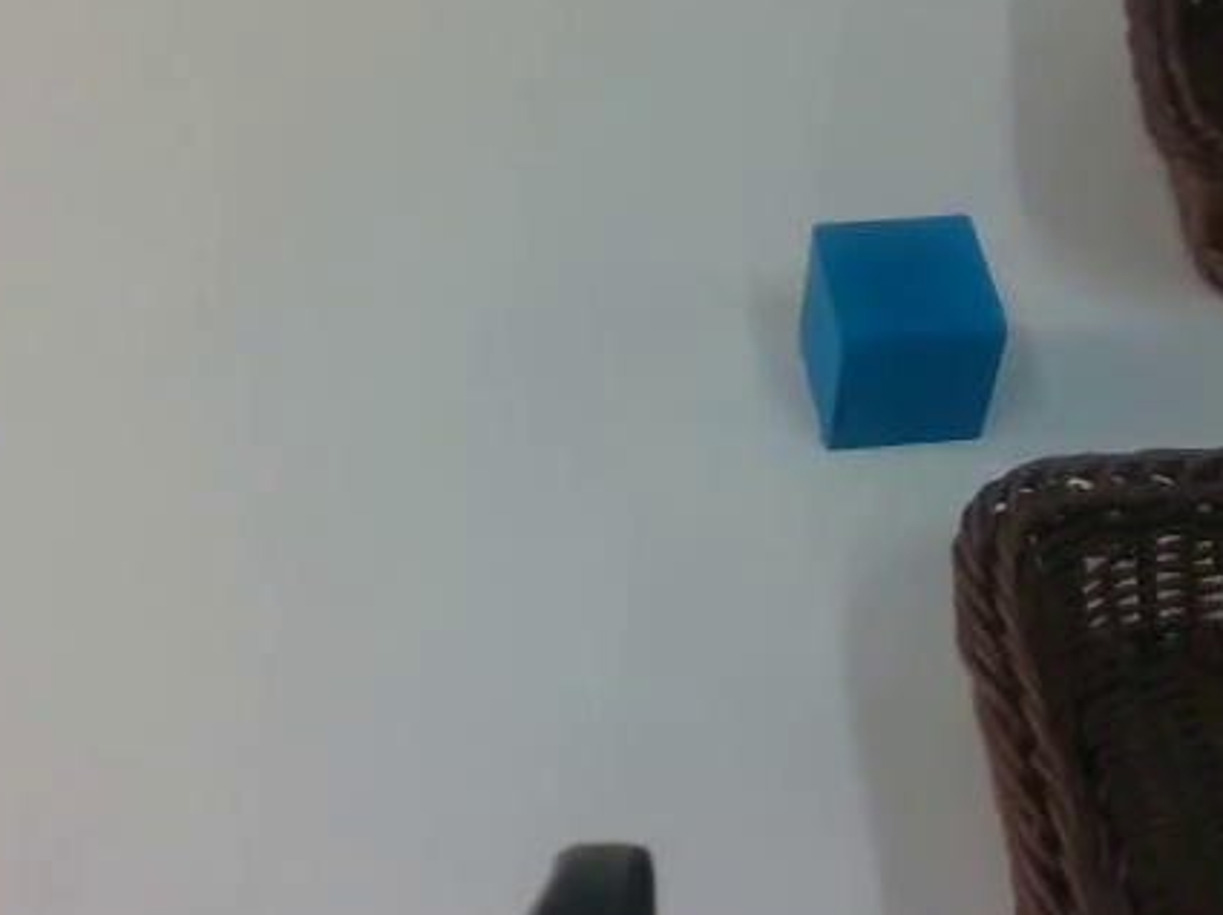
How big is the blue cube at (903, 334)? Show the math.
True span ≈ 6.7 cm
Opposite edges: (896, 221), (910, 445)
Span in pixels = √((910 - 896)² + (445 - 221)²) = 224 px
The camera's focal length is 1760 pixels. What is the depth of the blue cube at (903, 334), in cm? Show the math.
Distance from the camera = focal length × true span / span in pixels = 1760 × 6.7 / 224 = 52.6 cm
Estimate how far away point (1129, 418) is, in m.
0.55
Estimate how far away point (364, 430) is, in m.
0.53
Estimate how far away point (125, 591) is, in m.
0.49
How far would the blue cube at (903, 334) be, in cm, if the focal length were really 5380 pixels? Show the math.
Distance from the camera = focal length × true span / span in pixels = 5380 × 6.7 / 224 = 160.9 cm
